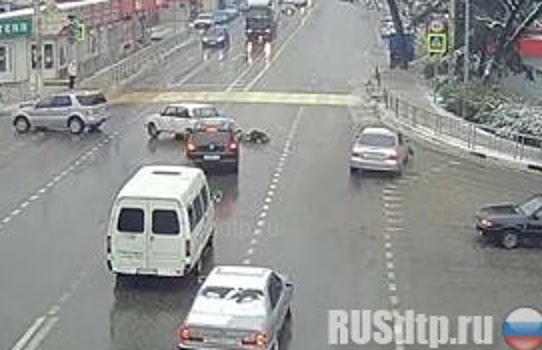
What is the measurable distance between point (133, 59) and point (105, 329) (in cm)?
5314

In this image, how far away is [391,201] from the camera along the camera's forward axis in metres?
35.1

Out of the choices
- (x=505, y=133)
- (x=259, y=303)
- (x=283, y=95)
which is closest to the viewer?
(x=259, y=303)

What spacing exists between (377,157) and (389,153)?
0.39 meters

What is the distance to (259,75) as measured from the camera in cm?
7062

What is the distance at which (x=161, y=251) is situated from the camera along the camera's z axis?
24565 mm

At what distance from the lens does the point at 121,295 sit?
80.8 ft

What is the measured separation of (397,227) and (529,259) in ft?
13.1

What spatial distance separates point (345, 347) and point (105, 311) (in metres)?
4.71

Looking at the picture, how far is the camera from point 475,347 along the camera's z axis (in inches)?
867

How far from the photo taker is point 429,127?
5053 centimetres

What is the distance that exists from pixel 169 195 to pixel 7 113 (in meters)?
29.6

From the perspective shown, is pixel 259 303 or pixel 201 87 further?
pixel 201 87

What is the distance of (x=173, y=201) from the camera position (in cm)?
2444

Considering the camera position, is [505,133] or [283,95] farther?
[283,95]

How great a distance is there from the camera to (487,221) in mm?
29778

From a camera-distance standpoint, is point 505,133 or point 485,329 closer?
point 485,329

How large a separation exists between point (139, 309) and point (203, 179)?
4.32m

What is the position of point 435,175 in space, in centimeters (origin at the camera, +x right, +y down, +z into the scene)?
(509, 0, 3993)

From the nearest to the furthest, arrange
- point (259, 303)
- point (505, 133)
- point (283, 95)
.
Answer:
1. point (259, 303)
2. point (505, 133)
3. point (283, 95)

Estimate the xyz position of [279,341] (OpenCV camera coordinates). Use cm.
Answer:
(14, 283, 2187)

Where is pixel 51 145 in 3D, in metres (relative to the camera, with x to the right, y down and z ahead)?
(-7.56, -1.03, 44.23)

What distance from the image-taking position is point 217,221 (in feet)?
105
